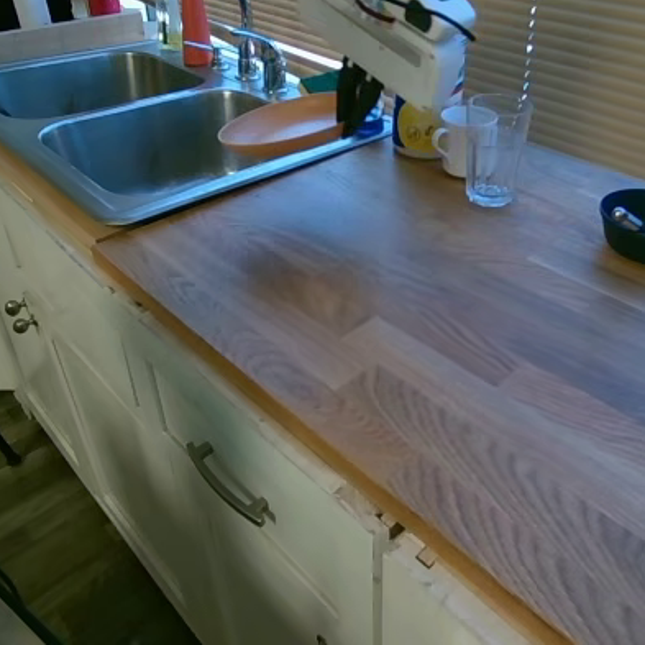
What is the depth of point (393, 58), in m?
0.66
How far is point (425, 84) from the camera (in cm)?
64.4
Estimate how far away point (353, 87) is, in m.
0.72
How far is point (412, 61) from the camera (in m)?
0.65
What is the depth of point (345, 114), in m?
0.74
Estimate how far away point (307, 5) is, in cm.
70.4
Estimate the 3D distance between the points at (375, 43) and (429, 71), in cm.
7.4
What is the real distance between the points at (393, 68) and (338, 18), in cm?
8.4
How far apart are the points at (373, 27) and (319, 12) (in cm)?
7.4
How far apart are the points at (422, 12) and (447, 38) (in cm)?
3.5
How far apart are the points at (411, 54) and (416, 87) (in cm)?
3.2
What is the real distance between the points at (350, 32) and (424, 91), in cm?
10.8
